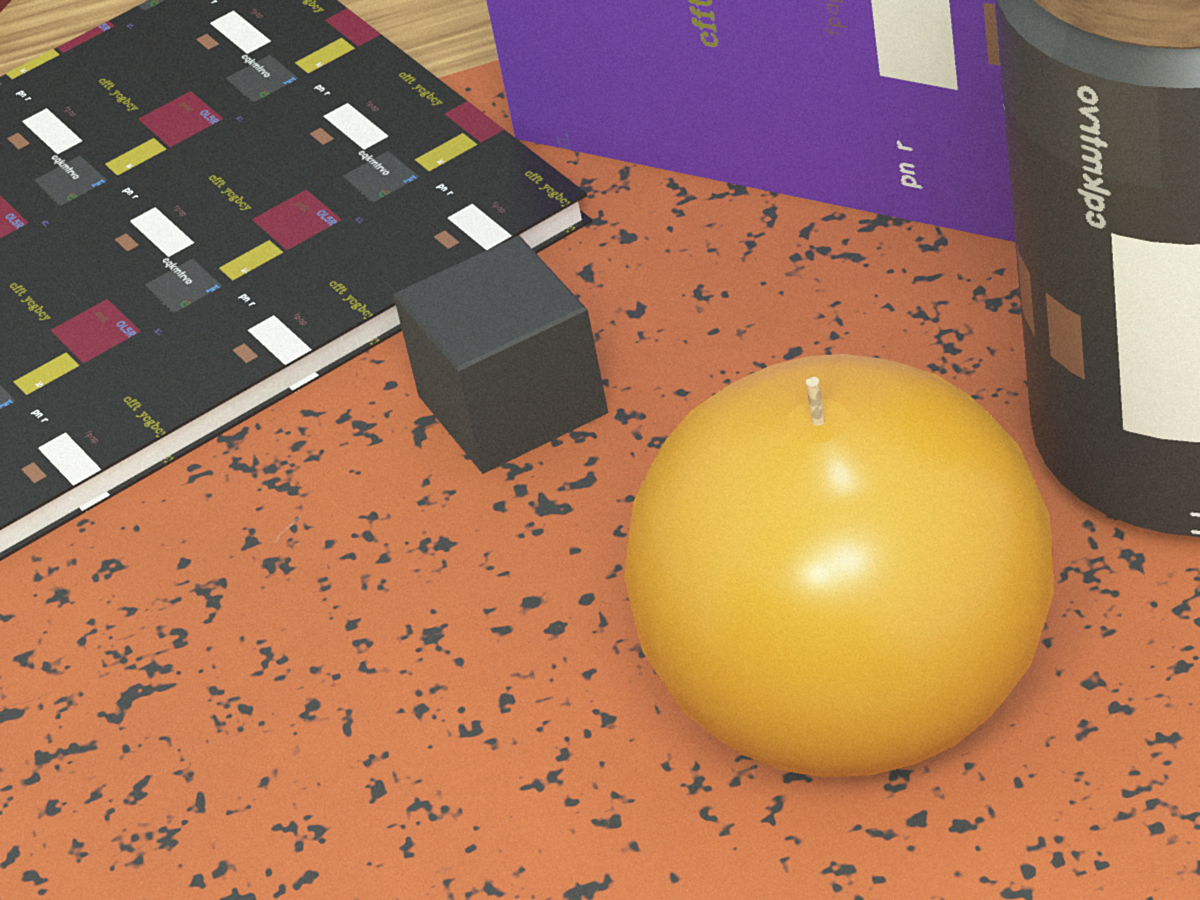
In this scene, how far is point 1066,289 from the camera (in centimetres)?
67.7

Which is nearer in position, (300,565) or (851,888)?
(851,888)

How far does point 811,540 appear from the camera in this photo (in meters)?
0.628

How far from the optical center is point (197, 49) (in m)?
0.881

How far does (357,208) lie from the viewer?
2.696 ft

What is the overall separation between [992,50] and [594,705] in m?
0.174

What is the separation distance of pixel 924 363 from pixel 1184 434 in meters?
0.093

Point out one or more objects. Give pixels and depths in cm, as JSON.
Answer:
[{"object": "cube", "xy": [502, 353], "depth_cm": 74.1}]

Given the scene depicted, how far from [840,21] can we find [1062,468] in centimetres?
12.1

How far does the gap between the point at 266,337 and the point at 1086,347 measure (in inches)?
8.14

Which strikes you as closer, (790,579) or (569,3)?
(790,579)

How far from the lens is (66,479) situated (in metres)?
0.765

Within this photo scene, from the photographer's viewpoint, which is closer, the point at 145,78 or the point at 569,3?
the point at 569,3

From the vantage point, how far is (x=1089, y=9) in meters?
0.626

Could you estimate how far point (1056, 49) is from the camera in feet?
2.089

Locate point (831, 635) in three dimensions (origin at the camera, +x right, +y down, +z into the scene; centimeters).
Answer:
(4.3, 3.4, 62.8)

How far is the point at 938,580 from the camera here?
629 mm

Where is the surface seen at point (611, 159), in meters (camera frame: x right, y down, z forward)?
(0.003, -0.072, 0.836)
